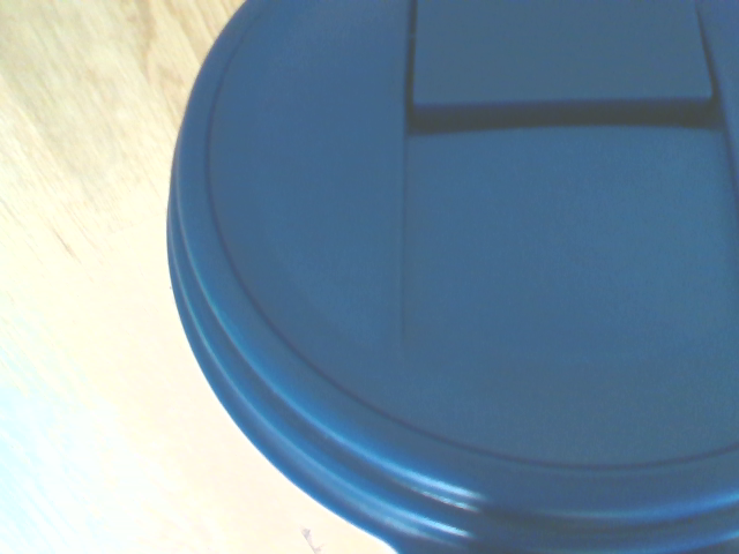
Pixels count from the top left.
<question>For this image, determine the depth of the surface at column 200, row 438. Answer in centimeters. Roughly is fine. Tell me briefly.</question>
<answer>That's 42 cm.</answer>
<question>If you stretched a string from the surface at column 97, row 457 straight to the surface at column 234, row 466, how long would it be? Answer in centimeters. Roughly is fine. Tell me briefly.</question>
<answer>About 8 cm apart.</answer>
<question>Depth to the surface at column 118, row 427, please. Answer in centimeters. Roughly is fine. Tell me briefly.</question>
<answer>Roughly 40 cm.</answer>
